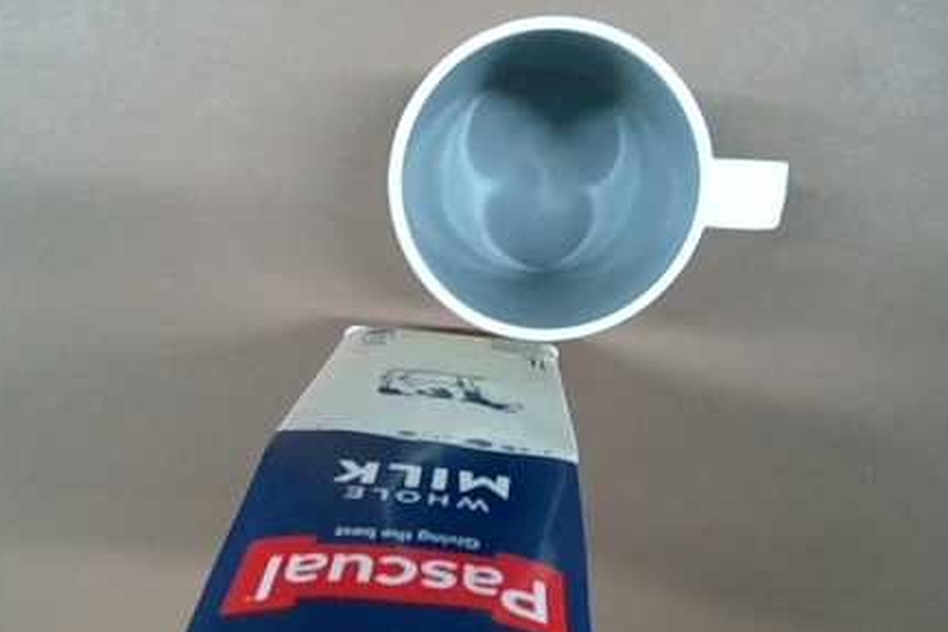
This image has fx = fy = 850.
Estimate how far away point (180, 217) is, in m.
0.327
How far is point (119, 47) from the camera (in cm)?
31.0
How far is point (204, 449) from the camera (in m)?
0.356
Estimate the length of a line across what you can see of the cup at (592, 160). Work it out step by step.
Real size ≈ 8.0 cm
Edges: (459, 315), (671, 70)
Size in pixels = √((671 - 459)² + (315 - 70)²) = 324 px
